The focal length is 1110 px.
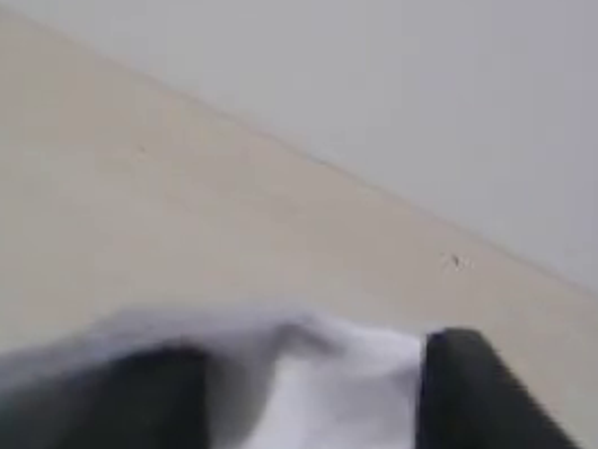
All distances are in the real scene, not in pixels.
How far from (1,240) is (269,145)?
4.51 inches

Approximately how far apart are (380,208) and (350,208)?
0.015m

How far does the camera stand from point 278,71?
374 mm

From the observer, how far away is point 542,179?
409 millimetres

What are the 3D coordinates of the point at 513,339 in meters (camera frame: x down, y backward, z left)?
(0.043, -0.430, -0.082)

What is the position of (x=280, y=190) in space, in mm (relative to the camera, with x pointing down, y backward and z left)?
(-12, -400, 6)

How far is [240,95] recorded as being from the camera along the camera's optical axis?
1.271 ft

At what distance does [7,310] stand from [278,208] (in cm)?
11.1

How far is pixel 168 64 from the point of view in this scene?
0.376m

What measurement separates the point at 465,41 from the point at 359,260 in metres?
0.094

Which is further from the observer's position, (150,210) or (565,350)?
(565,350)

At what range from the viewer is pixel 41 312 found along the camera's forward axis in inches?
12.76

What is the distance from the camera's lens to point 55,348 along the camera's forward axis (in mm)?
312

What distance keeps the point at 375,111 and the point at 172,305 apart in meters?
0.112

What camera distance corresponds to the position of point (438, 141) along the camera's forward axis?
39.7 centimetres

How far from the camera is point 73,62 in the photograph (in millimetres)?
375

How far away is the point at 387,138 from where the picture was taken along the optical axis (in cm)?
39.9

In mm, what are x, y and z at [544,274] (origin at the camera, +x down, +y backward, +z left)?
(20, -459, -100)

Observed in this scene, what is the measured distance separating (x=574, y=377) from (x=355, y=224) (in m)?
0.108
